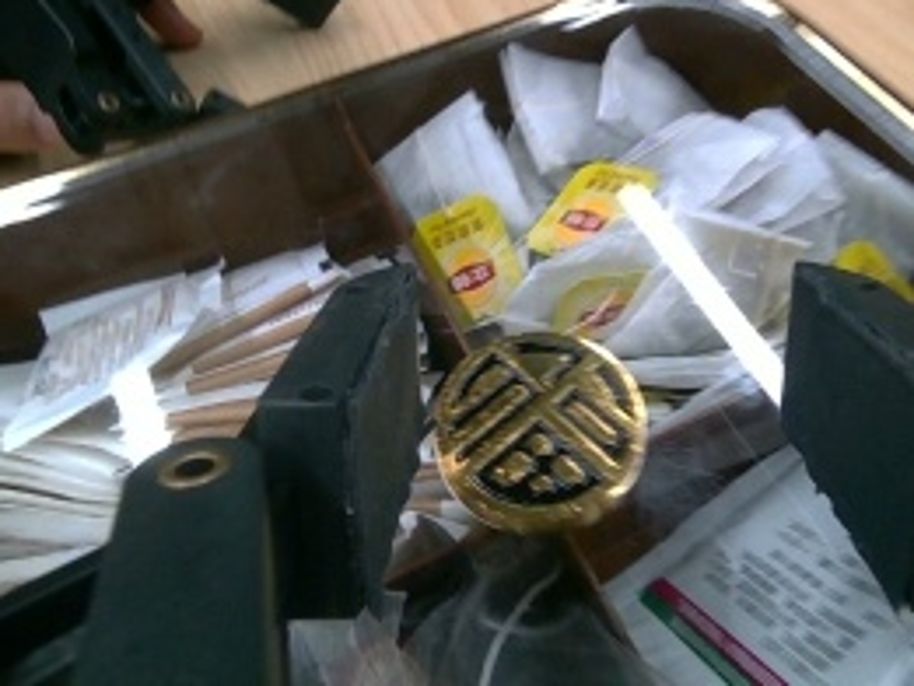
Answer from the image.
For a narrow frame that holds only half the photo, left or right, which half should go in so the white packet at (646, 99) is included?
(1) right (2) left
1
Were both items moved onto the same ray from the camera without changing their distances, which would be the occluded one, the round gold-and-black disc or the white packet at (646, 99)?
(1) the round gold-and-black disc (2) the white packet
2
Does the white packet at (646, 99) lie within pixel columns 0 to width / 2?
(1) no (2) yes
1
